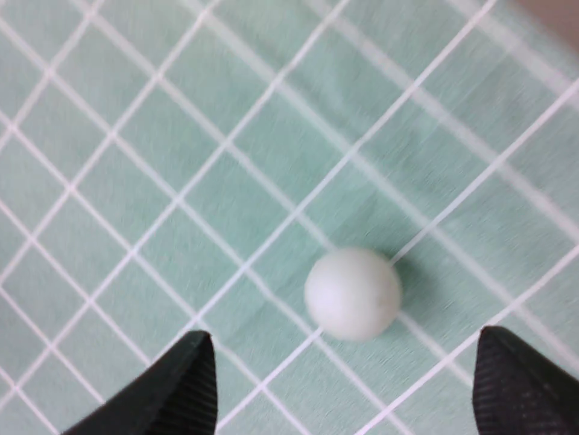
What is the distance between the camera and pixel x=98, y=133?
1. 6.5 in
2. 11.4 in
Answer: 2. 11.4 in
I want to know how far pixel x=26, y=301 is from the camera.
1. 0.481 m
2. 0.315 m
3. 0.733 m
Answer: 2. 0.315 m
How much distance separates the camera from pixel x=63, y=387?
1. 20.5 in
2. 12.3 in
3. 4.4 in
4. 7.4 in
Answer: 2. 12.3 in
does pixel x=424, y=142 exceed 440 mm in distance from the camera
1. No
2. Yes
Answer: 1. No
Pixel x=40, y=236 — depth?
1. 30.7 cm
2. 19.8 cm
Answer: 1. 30.7 cm
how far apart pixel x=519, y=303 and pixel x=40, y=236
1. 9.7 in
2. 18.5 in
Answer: 1. 9.7 in
